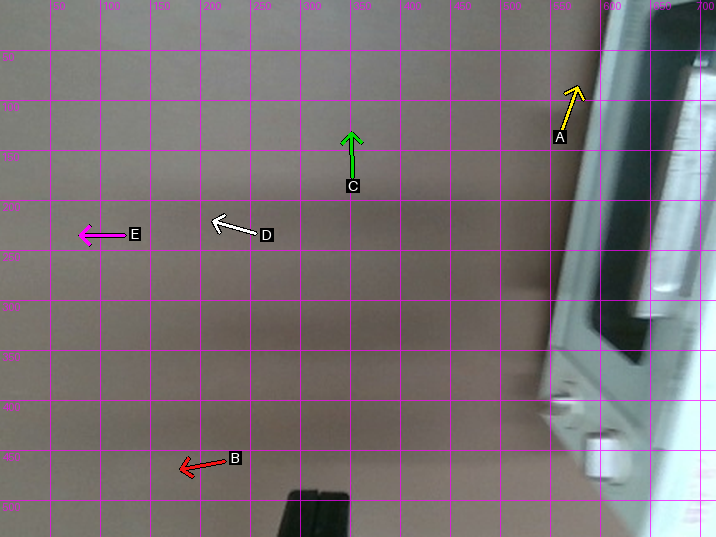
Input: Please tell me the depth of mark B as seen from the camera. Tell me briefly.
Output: The camera's distance to mark B comes out to 0.566m.
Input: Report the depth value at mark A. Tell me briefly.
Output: Mark A has a depth from the camera of 0.507m.
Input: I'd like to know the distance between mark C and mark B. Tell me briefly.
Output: Going straight from mark C to mark B covers 0.329m.
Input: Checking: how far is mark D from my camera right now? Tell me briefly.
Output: The camera sees mark D at a depth of 0.508m.
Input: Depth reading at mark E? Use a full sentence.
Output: Relative to the camera, mark E sits at a depth of 0.501m.
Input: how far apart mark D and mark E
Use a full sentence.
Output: The Euclidean distance from mark D to mark E measures 0.103m.
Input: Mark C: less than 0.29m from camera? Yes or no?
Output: no
